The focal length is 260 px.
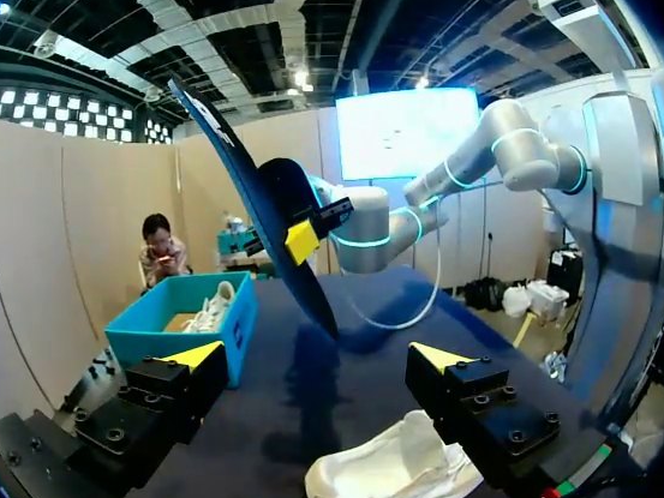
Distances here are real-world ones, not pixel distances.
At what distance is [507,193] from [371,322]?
2358 millimetres

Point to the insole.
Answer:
(261, 197)

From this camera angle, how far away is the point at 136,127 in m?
4.312

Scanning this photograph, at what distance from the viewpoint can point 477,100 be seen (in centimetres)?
131.3

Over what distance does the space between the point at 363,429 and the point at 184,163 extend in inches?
113.80

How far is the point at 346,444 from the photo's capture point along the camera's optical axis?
0.309 meters

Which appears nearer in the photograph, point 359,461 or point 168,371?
point 168,371

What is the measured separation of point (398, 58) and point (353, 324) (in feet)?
19.459

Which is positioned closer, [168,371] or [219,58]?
[168,371]

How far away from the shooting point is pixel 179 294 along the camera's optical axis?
0.726 meters

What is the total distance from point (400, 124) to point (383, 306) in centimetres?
136.8

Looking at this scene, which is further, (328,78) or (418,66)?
(328,78)

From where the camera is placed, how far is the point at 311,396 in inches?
16.62

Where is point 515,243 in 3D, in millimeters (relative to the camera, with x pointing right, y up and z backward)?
(1973, 68, -2203)

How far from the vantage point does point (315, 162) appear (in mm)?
2217

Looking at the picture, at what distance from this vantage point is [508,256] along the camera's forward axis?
2.241 metres

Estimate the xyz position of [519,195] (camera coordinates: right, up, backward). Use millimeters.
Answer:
(1992, 570, -2111)

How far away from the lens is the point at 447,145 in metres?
1.518
